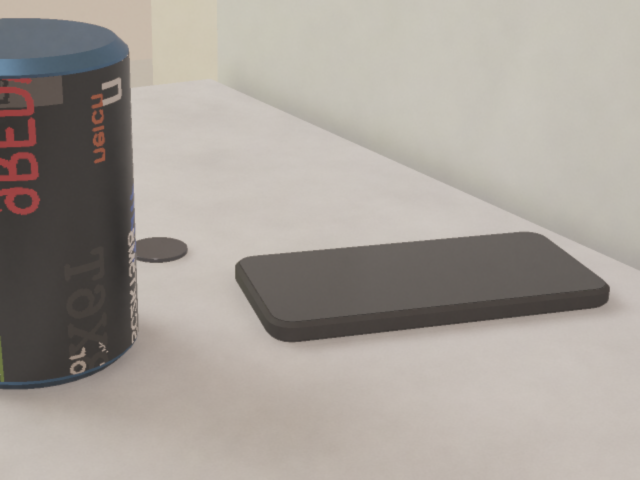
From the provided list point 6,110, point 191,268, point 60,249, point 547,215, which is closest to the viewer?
point 6,110

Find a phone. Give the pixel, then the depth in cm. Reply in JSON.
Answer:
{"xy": [414, 285], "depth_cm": 43.9}

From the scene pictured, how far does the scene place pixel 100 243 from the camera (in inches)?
14.30

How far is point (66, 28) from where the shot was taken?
1.234ft

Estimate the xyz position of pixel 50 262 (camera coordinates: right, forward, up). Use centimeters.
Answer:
(-8.5, 35.3, -0.7)

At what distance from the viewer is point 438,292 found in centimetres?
43.4

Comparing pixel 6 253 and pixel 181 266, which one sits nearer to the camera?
pixel 6 253

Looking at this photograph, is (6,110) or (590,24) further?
(590,24)

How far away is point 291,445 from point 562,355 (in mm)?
116

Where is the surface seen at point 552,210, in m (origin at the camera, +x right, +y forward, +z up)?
(0.111, 0.537, 0.014)

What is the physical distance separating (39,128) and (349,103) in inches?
13.66

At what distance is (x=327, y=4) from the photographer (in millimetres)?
667

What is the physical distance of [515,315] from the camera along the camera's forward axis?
0.432m

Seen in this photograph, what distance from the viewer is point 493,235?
492 millimetres

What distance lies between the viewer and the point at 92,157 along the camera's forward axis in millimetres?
351

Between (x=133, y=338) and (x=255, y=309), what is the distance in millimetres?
53

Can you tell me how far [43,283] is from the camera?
1.165ft

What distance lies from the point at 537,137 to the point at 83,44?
25.6 cm
